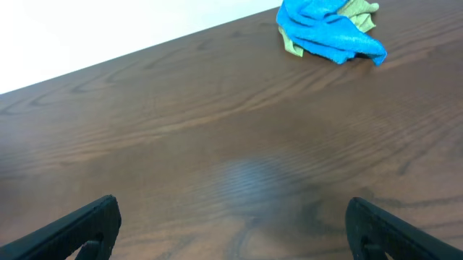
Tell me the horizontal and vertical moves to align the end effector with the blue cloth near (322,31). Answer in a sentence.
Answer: The horizontal and vertical correction to target the blue cloth is 0.167m to the right and 0.057m up.
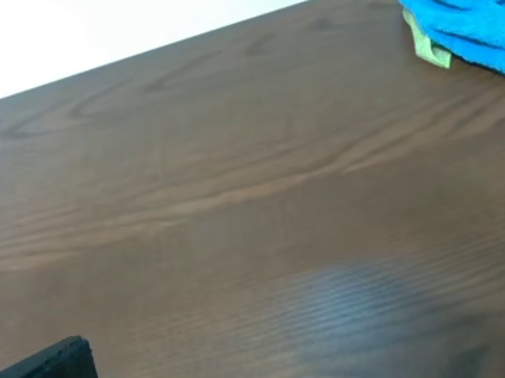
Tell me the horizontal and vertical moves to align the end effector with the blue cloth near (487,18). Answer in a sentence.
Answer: The horizontal and vertical correction to target the blue cloth is 0.167m to the right and 0.057m up.
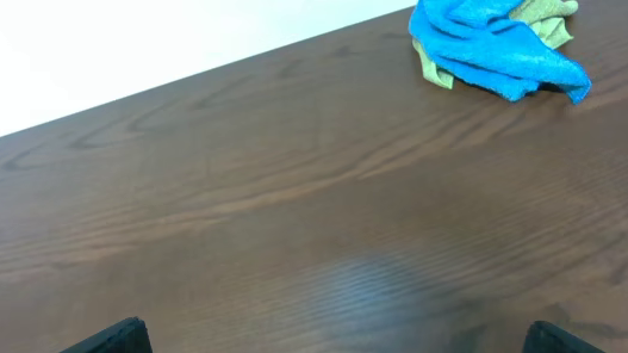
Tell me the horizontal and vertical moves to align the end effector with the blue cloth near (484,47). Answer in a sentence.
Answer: The horizontal and vertical correction to target the blue cloth is 0.167m to the right and 0.057m up.
